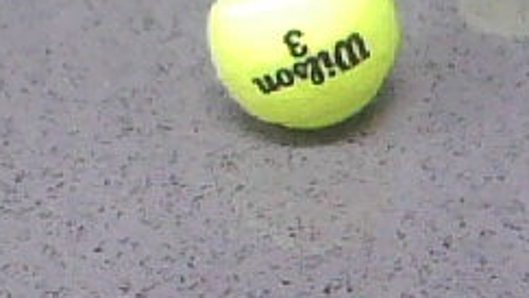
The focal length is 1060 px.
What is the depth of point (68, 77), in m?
0.43
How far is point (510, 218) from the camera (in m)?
0.36
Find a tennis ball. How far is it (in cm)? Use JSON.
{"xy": [305, 22], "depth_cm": 36.0}
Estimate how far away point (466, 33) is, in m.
0.45
